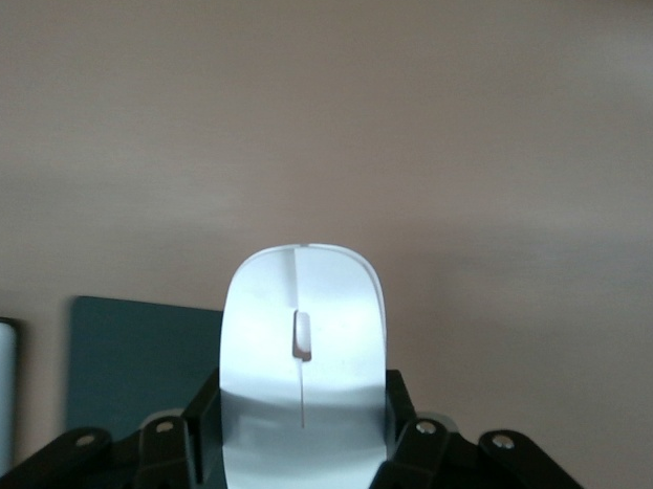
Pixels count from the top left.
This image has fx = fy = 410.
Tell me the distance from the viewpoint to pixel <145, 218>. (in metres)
0.299
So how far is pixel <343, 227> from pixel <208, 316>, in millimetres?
119
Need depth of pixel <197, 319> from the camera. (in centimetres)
30.1
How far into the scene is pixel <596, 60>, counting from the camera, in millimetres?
279
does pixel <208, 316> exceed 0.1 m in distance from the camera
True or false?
True
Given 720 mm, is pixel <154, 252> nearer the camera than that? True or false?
True
